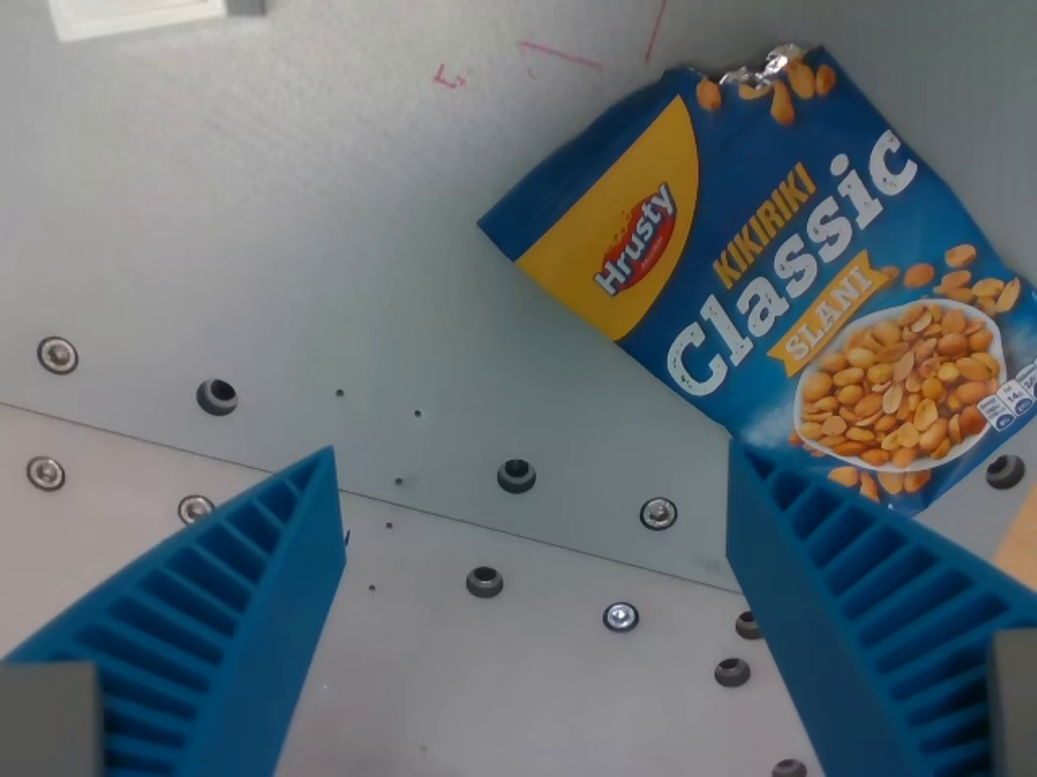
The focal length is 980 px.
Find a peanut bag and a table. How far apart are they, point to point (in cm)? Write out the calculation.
Peanut bag: pixel (793, 275), depth ≈ 38.0 cm
Table: pixel (290, 212), depth ≈ 40.8 cm
Offset in the image plane ≈ 20.3 cm
Depth offset = 40.8 - 38.0 = 2.8 cm
Distance = sqrt(offset in the image plane^2 + depth offset^2) = sqrt(20.3^2 + 2.8^2) = 20.5 cm
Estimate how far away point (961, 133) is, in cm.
39.6
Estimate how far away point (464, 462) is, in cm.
45.1
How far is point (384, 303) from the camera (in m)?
0.423
